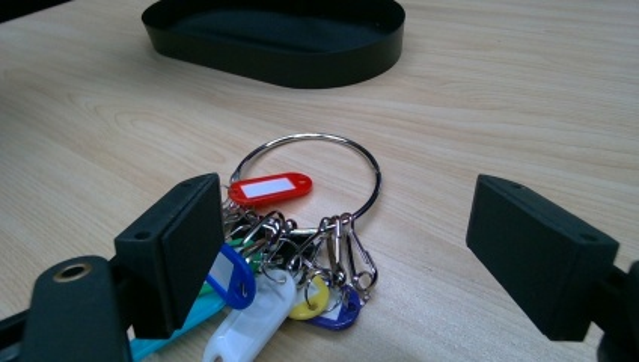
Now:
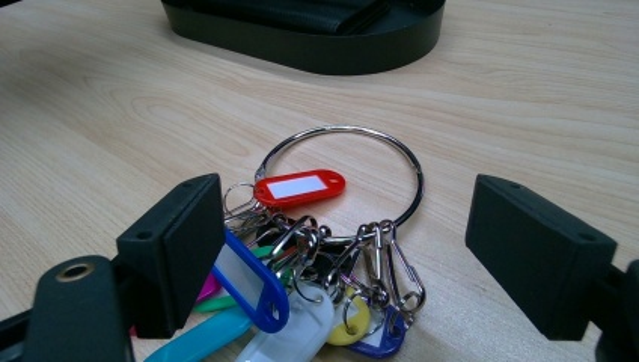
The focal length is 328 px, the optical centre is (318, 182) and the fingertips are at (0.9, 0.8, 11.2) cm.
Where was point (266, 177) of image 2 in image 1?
[240, 180]
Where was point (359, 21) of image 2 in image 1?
[329, 40]
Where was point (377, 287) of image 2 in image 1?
[337, 270]
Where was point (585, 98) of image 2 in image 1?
[525, 105]
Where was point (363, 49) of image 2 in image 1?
[331, 64]
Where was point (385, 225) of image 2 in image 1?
[344, 217]
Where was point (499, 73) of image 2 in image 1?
[453, 84]
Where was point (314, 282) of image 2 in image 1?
[279, 266]
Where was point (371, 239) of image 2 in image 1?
[332, 229]
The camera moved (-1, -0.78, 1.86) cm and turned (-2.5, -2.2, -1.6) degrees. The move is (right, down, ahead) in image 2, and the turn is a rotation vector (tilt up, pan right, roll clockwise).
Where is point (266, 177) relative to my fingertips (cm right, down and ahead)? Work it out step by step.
Same point in image 1: (240, 180)
Lens distortion: small, but the parallax is too slight for a reliable depth
Depth by eye ≈ 18.1 cm
Right of the camera = (x - centre x) × depth / focal length = (266 - 318) × 18.1 / 328 = -2.9 cm
Down from the camera = (y - centre y) × depth / focal length = (177 - 182) × 18.1 / 328 = -0.3 cm
From the fingertips = (right, down, depth) - fingertips = (-2.9, -0.3, 18.1) - (0.9, 0.8, 11.2) = (-3.8, -1.1, 6.9) cm
Between the fingers? no
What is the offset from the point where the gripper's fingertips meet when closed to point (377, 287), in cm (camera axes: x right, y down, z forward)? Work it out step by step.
Same point in image 1: (337, 270)
Lens distortion: small
Corrected for the turn = (337, 270) rotated by (2.5, 2.2, 1.6) degrees = (347, 256)
Parallax in y = 256 - 287 = -31 px
Pixels from centre = 256 - 182 = 74 px
Depth = (focal length × move down - pixels from centre × move ahead) / parallax = (328 × (-0.78) - 74 × 1.86) / (-31) = (-255.84 - 137.64) / (-31) = -393.48 / (-31) = 12.7 cm
Right of the camera = (x - centre x) × depth / focal length = (377 - 318) × 12.7 / 328 = 2.3 cm
Down from the camera = (y - centre y) × depth / focal length = (287 - 182) × 12.7 / 328 = 4.1 cm
From the fingertips = (right, down, depth) - fingertips = (2.3, 4.1, 12.7) - (0.9, 0.8, 11.2) = (1.4, 3.3, 1.5) cm
Between the fingers? no
